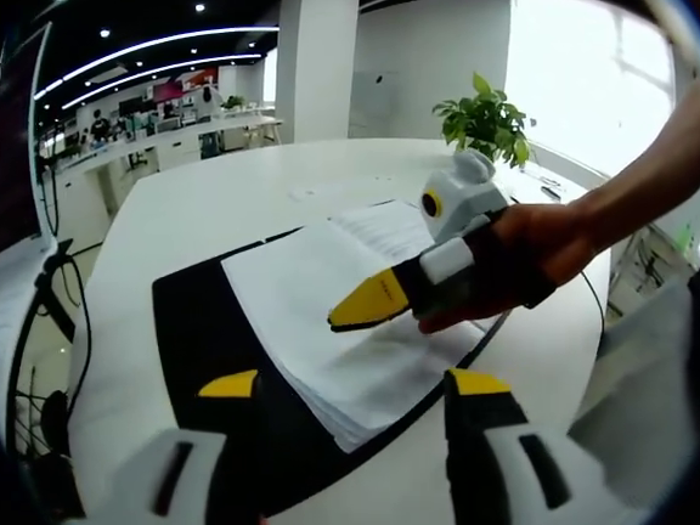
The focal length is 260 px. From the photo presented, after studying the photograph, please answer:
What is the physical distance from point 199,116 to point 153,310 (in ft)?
14.569

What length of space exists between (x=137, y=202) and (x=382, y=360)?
72.9 centimetres

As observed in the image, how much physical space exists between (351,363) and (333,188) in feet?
1.430

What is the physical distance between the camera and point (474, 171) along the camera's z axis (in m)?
0.196

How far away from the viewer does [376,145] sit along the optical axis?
3.467 feet

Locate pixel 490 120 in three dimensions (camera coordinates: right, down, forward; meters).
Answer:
(0.496, -0.500, 0.705)

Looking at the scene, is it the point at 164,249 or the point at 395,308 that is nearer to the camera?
the point at 395,308

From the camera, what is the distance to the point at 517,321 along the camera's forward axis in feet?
0.872

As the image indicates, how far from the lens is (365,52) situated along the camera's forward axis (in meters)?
2.680

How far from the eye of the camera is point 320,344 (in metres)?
0.235

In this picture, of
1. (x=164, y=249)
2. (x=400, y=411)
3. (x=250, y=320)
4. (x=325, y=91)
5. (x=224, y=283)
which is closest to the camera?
(x=400, y=411)

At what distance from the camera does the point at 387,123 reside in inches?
116.81

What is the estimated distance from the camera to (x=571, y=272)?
0.150m

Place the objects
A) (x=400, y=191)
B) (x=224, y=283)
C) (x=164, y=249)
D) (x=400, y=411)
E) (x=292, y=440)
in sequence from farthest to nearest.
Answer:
(x=400, y=191), (x=164, y=249), (x=224, y=283), (x=400, y=411), (x=292, y=440)

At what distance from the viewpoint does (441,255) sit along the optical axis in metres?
0.157

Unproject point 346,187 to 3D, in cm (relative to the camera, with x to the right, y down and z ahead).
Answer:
(-0.7, -17.4, 57.8)

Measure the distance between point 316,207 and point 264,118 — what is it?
2.426 metres

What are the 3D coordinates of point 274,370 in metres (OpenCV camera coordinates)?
(-0.069, 0.097, 0.209)

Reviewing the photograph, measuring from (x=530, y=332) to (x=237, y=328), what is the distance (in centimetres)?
34.0

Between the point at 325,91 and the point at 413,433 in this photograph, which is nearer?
the point at 413,433

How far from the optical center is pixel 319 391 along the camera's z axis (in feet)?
0.640

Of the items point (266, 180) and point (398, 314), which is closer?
point (398, 314)

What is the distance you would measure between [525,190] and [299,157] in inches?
32.48
